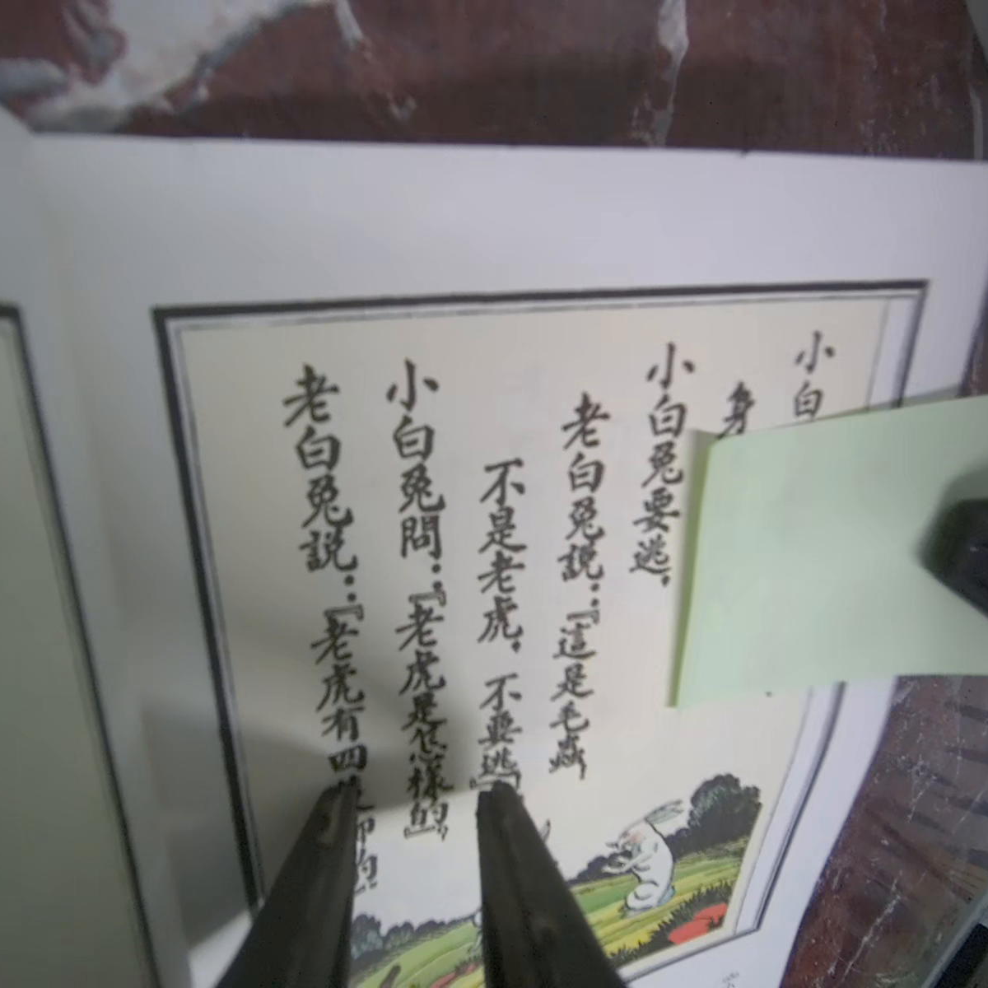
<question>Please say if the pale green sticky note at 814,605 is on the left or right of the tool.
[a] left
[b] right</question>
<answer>b</answer>
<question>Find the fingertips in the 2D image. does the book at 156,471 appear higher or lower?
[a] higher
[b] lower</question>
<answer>a</answer>
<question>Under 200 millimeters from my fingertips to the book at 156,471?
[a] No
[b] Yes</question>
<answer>b</answer>
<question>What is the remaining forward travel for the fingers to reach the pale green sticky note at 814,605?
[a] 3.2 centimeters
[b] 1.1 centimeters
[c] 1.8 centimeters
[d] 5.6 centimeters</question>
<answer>a</answer>
